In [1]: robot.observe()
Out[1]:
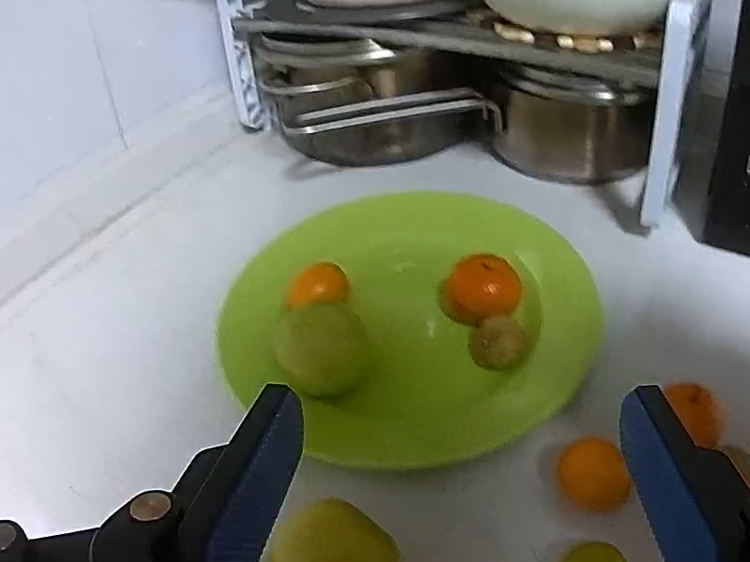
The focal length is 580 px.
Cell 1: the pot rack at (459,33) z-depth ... 15.1 inches.
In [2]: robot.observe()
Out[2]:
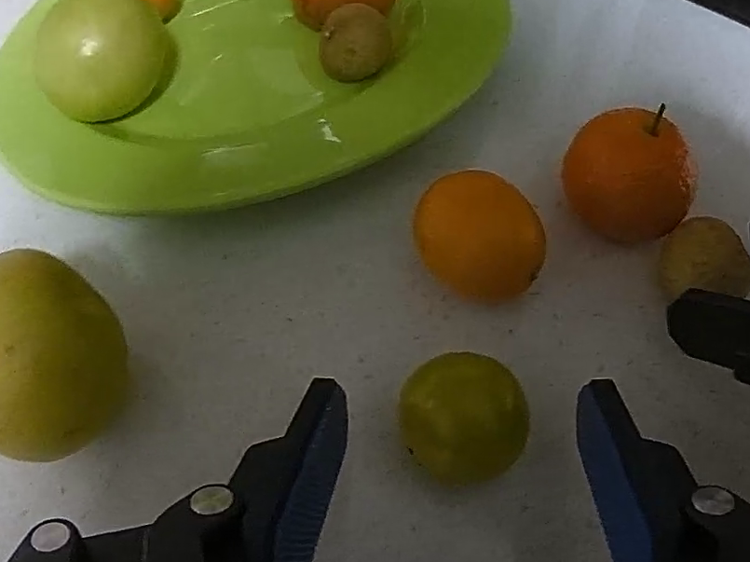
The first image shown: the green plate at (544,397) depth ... 10.8 inches.
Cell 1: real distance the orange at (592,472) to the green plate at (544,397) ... 2.1 inches.
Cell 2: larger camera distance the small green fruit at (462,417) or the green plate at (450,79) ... The green plate.
